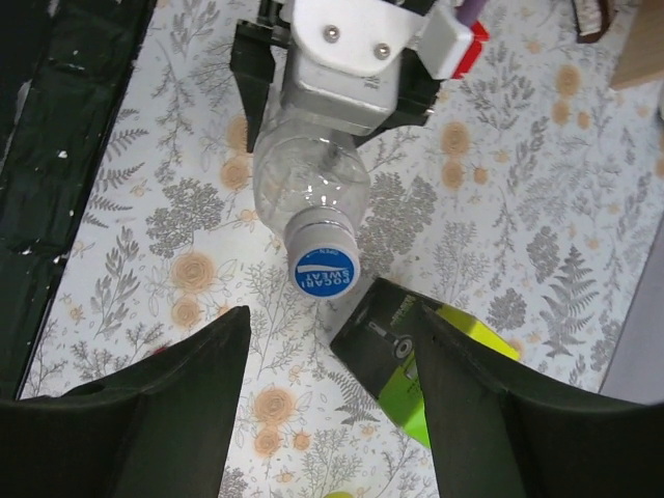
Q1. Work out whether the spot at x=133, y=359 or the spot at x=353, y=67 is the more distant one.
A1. The spot at x=133, y=359.

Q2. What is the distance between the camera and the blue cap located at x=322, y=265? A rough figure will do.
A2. Roughly 16 cm.

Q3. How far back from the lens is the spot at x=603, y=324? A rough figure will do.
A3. Roughly 58 cm.

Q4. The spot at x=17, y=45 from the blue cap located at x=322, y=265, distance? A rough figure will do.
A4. Roughly 36 cm.

